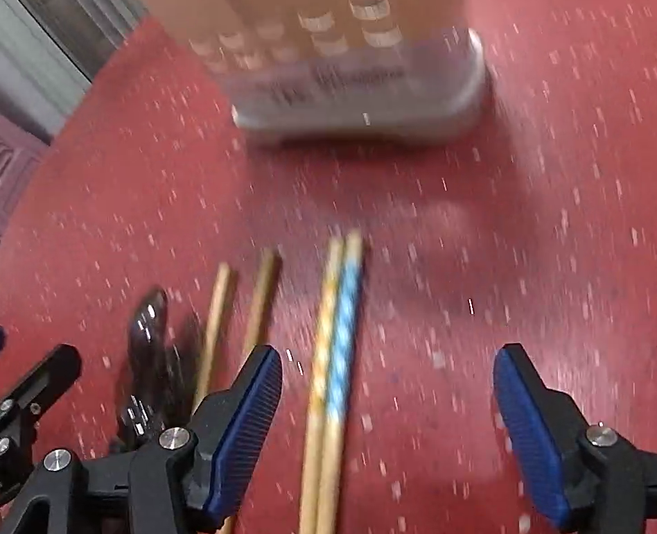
The distance from the camera to the spot at <619, 148> comes out to 6.2 inches.
The distance between the lens and the spot at <243, 82> is 7.9 inches.
Checking the spot at <533, 519> against the spoons seen at <152, 349>, the farther from the camera turns out to be the spoons seen at <152, 349>.
